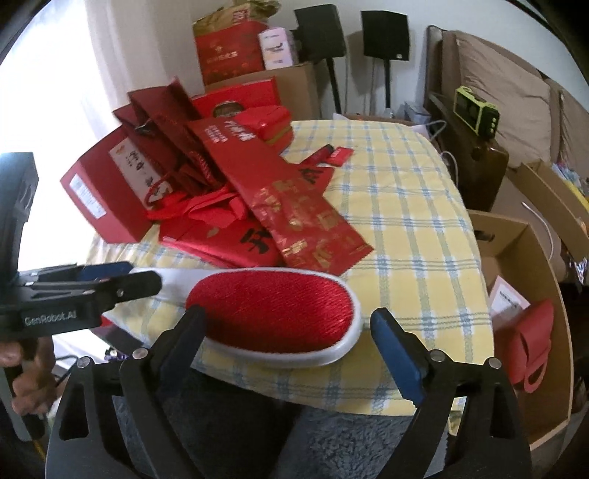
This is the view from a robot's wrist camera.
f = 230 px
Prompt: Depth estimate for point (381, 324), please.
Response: approx. 9.2 cm

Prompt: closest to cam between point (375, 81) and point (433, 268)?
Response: point (433, 268)

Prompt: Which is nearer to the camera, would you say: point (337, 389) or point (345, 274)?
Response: point (337, 389)

